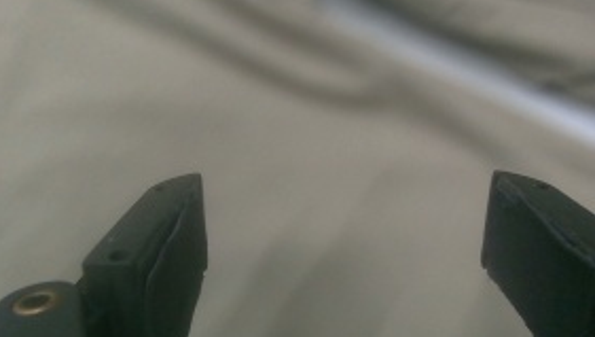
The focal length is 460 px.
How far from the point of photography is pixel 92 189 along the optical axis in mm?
150

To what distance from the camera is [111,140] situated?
161 mm

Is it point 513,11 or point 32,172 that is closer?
point 32,172

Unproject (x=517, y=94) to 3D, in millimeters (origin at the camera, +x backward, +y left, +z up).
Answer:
(-177, -85, 29)

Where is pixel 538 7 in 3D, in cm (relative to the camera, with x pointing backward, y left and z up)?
(-20.5, -10.8, 7.2)

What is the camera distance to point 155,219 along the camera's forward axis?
80 mm

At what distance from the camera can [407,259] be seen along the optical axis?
138 mm

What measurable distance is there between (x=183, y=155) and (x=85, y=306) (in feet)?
0.31

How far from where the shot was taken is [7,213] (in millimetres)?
145

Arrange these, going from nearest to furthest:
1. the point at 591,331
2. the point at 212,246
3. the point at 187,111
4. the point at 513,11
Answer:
the point at 591,331 → the point at 212,246 → the point at 187,111 → the point at 513,11

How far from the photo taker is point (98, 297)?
2.63 inches

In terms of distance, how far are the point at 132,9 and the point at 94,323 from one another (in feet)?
0.54

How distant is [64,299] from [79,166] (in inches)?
3.95

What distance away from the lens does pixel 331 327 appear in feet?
0.42

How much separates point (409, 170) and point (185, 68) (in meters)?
0.09

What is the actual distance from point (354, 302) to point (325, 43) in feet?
0.35

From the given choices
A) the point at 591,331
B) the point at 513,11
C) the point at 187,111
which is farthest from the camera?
the point at 513,11

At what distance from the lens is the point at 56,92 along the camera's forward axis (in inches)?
6.79

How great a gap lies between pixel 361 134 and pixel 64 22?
133 mm

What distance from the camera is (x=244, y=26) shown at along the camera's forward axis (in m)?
0.19

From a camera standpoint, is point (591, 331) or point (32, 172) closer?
point (591, 331)

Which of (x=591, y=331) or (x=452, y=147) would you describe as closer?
(x=591, y=331)

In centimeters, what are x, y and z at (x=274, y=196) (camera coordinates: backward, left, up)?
(-14.9, 0.8, -0.9)
